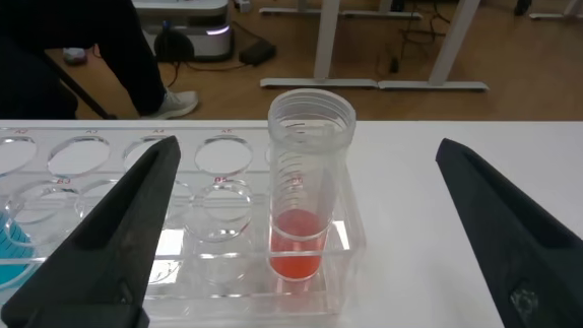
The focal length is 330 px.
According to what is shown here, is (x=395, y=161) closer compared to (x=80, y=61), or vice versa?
(x=395, y=161)

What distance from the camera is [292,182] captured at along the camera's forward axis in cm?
12.1

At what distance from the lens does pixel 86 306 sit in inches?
2.86

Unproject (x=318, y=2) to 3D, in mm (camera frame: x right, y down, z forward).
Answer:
(209, -1252, 2531)

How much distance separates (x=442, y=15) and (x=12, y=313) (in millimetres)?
2923

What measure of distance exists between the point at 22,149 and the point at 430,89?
1769 mm

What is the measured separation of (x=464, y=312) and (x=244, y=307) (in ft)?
0.41

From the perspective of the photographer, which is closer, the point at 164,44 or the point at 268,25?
the point at 164,44

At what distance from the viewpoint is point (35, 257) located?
163 millimetres

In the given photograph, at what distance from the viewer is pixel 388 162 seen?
26.5 centimetres

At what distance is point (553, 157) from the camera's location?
0.924 ft

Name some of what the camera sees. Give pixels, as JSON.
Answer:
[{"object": "clear rack", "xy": [217, 290]}]

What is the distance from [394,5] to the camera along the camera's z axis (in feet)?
8.22

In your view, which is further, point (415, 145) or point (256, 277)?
point (415, 145)

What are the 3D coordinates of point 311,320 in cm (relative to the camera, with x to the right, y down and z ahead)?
(1.1, 8.4, 17.8)

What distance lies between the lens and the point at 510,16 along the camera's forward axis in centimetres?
250.5

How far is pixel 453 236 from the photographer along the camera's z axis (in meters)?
0.22

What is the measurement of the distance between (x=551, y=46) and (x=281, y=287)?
2.75 m
